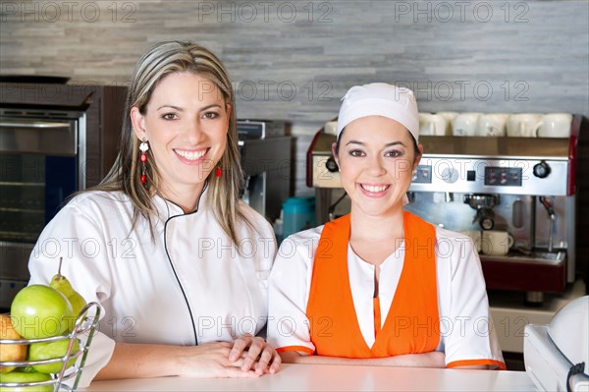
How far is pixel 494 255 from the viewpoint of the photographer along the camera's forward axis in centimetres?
297

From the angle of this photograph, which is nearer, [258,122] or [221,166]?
[221,166]

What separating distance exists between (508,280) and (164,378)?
1.66 metres

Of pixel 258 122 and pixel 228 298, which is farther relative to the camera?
pixel 258 122

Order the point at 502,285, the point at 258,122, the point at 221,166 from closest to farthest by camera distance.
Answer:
the point at 221,166 < the point at 502,285 < the point at 258,122

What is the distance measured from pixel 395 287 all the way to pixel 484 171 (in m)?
1.23

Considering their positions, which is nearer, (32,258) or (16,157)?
(32,258)

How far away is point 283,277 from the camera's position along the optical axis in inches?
73.9

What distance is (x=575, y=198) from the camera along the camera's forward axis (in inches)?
119

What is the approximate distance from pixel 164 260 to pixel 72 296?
58 centimetres

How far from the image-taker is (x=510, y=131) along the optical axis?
125 inches

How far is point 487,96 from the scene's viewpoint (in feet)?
11.3

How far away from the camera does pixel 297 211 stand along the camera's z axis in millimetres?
3344

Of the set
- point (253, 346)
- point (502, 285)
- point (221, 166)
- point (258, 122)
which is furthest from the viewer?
point (258, 122)

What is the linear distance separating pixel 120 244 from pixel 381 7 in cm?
207

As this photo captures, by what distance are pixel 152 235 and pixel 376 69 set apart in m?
1.94

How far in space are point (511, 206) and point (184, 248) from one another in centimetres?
159

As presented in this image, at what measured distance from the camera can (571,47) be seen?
331cm

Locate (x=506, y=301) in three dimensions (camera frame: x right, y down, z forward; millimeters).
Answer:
(748, 371, 3016)

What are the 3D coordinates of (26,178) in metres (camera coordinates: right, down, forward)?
(-1.09, -0.07, 3.46)

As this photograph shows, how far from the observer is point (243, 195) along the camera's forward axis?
339 cm

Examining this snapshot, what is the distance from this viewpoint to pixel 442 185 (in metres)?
3.02

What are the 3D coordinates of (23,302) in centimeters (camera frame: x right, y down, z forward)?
(-37, 15, 117)
